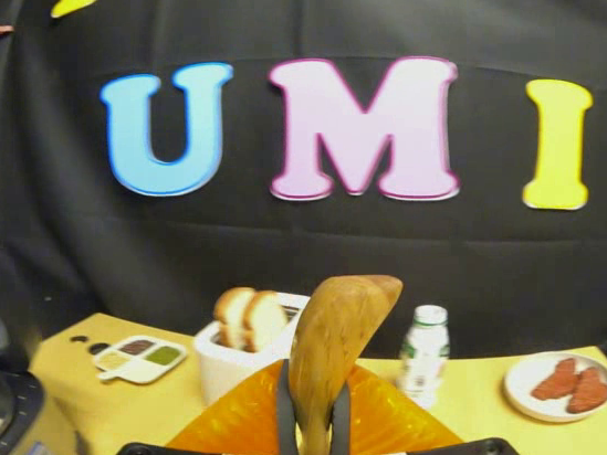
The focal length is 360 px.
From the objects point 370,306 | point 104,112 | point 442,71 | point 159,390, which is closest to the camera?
point 370,306

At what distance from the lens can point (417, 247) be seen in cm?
70.4

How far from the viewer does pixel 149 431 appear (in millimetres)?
416

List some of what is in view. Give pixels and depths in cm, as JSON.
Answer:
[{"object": "small white bottle", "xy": [425, 349], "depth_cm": 45.6}, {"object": "wooden spoon", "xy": [343, 325], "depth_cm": 11.2}, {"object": "divided seasoning dish", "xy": [139, 358], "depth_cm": 59.6}, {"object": "white toaster", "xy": [230, 358], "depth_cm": 41.9}]

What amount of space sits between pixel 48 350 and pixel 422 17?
116.2 cm

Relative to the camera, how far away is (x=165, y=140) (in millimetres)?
733

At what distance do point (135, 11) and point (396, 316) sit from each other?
1.053 meters

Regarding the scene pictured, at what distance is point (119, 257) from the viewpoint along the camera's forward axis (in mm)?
787

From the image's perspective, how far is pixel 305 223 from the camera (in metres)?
0.730

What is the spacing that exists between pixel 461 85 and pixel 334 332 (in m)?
0.701

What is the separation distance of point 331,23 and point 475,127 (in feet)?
1.290

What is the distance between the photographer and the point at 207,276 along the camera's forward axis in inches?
31.05

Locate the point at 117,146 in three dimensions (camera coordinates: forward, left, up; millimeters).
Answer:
(735, 440, 210)

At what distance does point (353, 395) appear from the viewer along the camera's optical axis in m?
0.107

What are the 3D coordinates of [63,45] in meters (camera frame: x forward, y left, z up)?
(0.695, 0.684, 0.562)

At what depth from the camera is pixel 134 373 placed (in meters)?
0.541

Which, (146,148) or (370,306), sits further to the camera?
(146,148)

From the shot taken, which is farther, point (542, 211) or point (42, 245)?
point (42, 245)
